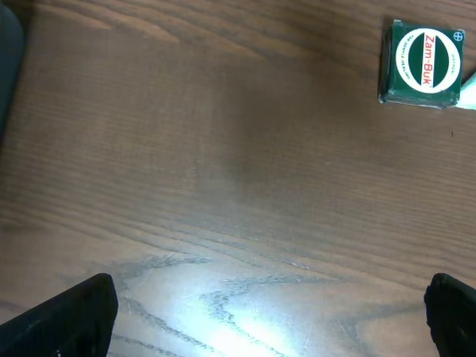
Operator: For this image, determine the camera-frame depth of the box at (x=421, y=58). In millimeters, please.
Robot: 262 millimetres
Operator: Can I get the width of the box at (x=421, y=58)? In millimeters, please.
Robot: 64 millimetres
